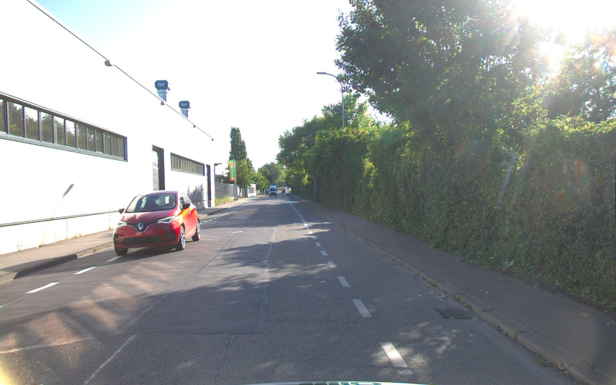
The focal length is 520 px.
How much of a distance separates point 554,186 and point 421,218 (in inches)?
319

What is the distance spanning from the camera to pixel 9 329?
20.0 ft

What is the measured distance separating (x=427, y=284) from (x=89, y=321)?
17.0 ft

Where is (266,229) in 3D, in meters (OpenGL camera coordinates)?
(-1.77, -1.45, -19.72)

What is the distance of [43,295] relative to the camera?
8206 millimetres

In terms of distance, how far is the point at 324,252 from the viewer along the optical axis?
1303 cm

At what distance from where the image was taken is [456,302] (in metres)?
7.34

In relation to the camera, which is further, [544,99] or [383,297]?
[544,99]

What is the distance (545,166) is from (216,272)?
19.3ft

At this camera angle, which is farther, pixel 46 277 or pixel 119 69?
pixel 119 69

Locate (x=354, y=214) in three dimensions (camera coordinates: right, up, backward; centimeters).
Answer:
(226, -130, -2808)

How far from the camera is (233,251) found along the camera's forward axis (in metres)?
13.0

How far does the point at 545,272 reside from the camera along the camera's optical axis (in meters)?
8.22

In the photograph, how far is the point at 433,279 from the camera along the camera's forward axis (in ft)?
29.2

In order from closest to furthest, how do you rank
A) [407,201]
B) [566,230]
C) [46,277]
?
[566,230] < [46,277] < [407,201]

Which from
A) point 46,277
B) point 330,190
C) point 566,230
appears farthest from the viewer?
point 330,190

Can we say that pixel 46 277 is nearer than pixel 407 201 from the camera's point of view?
Yes

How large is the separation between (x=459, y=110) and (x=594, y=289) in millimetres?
6561

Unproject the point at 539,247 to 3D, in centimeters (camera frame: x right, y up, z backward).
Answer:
(370, -90, -847)

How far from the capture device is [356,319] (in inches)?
249

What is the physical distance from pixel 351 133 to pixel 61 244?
19354 mm

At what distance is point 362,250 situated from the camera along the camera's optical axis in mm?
13335

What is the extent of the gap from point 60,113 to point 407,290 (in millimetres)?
14679
